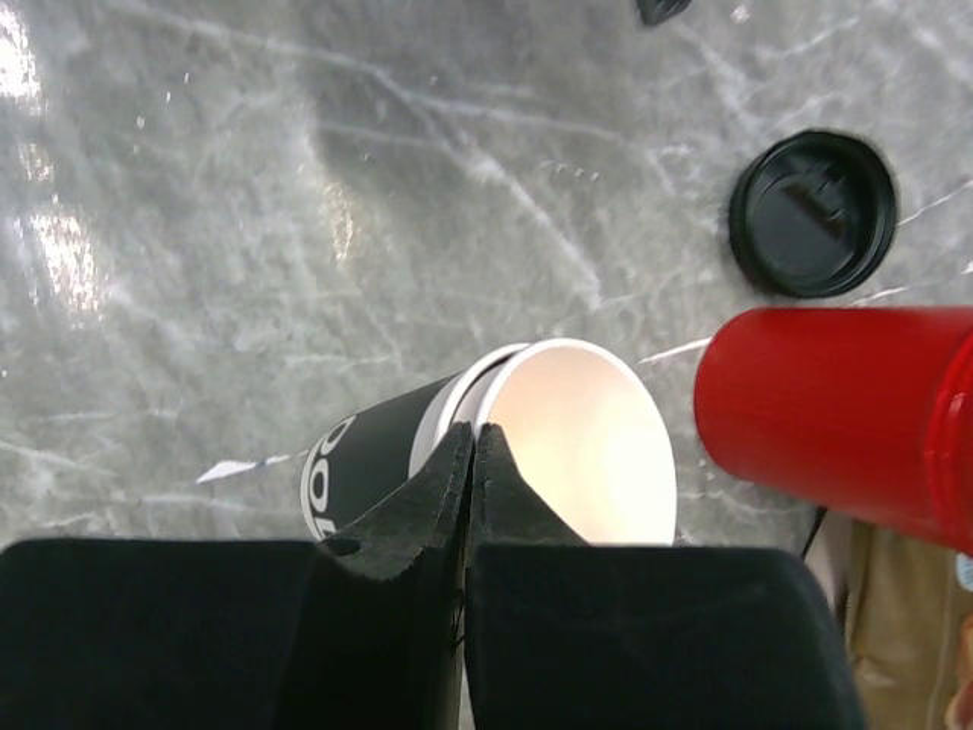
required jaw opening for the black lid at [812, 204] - 0.095 m
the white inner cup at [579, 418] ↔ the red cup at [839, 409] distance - 0.133 m
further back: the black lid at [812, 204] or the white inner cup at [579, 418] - the black lid
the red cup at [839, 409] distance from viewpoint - 0.259 m
